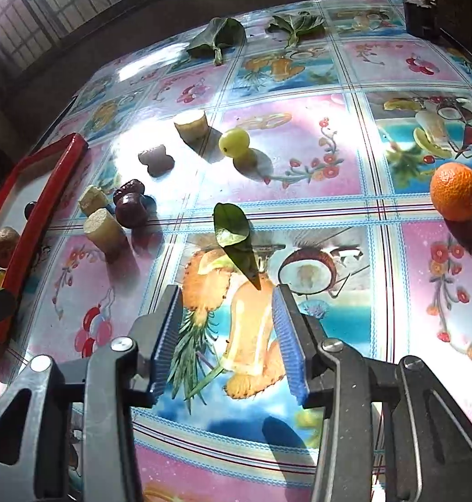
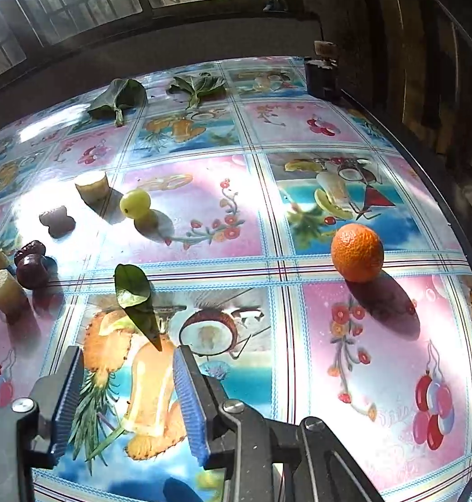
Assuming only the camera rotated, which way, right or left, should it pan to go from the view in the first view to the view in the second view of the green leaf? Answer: right
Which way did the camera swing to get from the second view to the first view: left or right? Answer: left
